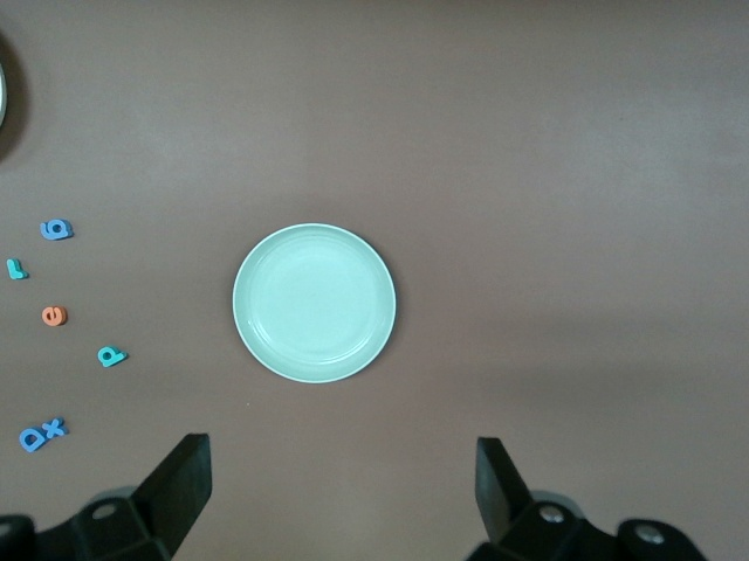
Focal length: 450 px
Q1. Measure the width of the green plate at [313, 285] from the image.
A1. It's about 19.7 centimeters across.

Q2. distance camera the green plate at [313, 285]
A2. 56.9 centimeters from the camera.

